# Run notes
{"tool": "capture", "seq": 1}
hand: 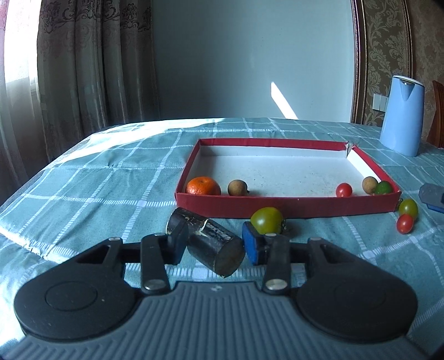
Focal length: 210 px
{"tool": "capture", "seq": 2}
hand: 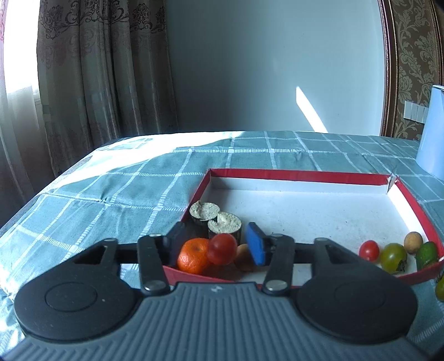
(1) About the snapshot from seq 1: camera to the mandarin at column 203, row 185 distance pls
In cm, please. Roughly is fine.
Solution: 24 cm
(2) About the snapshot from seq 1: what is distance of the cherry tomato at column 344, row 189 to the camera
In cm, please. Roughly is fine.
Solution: 25 cm
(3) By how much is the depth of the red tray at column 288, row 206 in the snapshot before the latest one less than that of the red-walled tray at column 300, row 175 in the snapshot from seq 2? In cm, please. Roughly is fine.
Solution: 7 cm
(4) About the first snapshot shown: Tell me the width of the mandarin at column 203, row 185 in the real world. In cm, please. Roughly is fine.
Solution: 4 cm
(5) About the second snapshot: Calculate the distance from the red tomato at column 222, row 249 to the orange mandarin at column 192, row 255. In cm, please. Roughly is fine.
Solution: 3 cm
